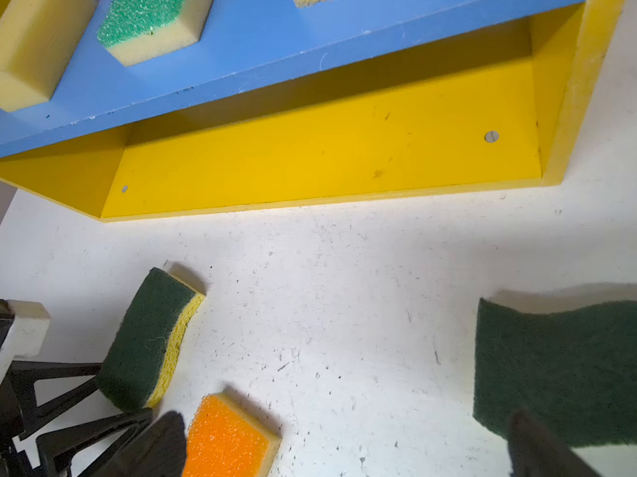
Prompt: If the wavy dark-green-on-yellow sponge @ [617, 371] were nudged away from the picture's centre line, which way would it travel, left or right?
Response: right

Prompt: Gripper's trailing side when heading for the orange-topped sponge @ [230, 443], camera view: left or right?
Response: right

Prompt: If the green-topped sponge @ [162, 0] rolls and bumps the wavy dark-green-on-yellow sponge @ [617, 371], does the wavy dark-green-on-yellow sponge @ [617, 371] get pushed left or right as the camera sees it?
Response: right

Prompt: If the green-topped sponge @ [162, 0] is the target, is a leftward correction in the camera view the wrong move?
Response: no

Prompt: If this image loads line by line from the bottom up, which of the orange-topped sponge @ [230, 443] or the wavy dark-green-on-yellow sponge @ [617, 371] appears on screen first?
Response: the orange-topped sponge

